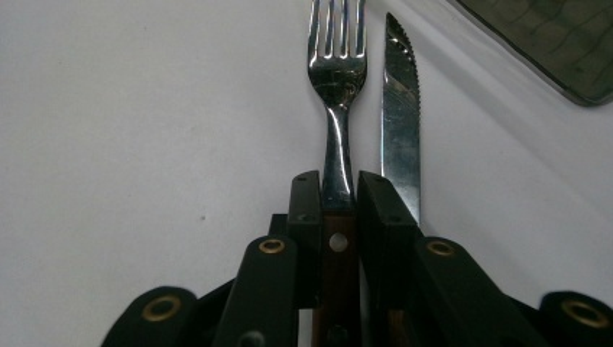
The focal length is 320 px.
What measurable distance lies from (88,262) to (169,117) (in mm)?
58

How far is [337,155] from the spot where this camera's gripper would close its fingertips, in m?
0.017

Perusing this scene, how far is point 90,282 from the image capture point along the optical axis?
10.3 cm

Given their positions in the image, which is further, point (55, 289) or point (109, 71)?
point (109, 71)

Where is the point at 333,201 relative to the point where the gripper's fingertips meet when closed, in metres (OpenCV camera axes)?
(-0.001, 0.002, -0.022)

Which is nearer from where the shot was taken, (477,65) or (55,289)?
(55,289)

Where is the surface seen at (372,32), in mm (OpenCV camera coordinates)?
(29, -61, 135)

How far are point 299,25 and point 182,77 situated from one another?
2.14 inches

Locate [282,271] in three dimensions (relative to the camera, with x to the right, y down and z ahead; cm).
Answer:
(-0.4, 1.9, 6.0)

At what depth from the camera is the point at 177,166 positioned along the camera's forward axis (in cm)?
11.5

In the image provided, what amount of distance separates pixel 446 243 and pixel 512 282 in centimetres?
5.6

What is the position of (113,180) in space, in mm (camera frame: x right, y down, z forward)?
(-70, 2, 114)

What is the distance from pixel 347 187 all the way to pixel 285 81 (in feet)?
0.188

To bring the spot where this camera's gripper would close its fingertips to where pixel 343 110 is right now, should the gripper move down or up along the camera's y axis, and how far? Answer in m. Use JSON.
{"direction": "up", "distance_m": 0.031}

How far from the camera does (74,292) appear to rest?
102 millimetres

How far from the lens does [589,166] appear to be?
11.8cm

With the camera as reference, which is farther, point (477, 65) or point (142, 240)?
point (477, 65)

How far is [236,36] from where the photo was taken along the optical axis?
5.27 inches

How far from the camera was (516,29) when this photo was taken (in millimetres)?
130

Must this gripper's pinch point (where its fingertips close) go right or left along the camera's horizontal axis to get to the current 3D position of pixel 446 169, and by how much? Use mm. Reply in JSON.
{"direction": "right", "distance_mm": 44}

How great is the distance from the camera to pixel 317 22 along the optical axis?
0.128 metres

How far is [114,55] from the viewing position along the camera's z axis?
0.131 metres

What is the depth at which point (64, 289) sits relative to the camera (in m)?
0.102

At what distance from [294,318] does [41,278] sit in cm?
10.2

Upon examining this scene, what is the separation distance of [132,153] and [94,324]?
58 millimetres
